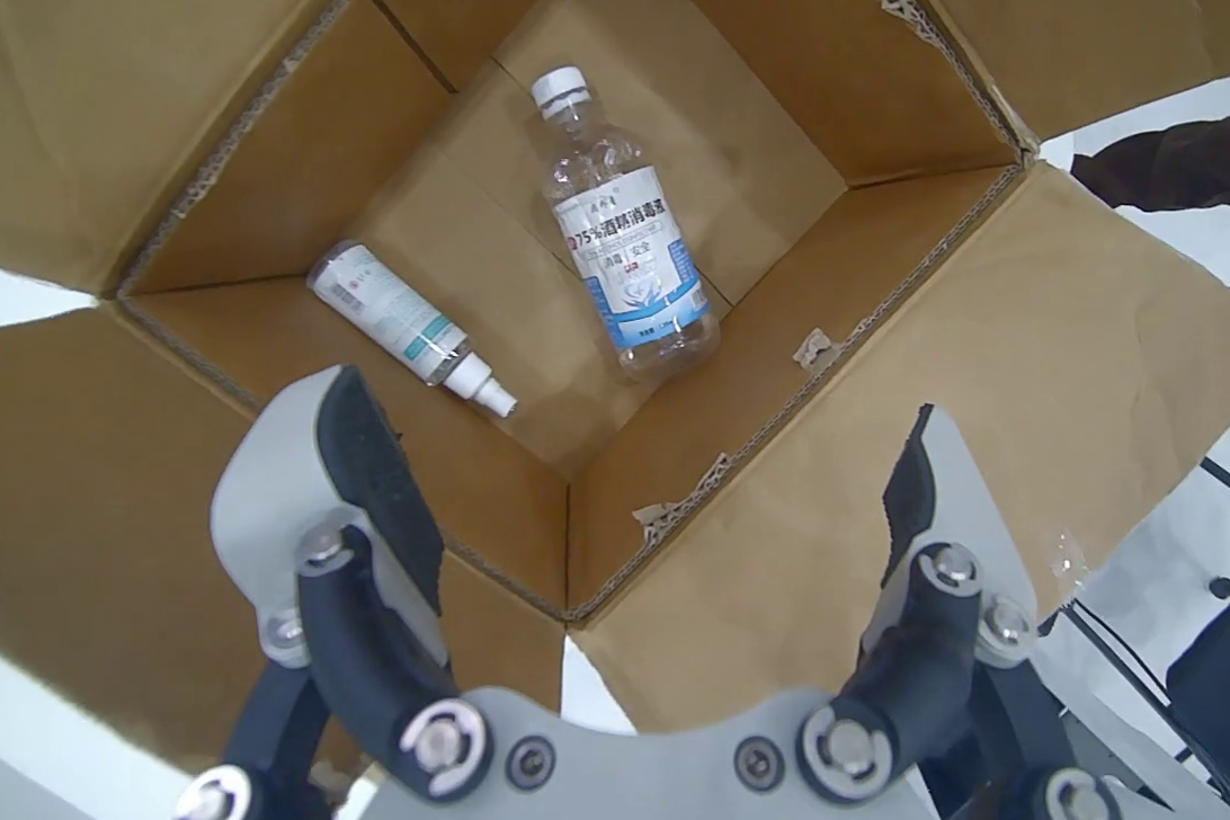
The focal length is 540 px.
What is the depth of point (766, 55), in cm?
31.3
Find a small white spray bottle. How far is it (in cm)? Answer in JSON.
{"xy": [400, 323], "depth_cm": 31.7}
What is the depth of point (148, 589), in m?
0.132
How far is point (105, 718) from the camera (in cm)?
10.5
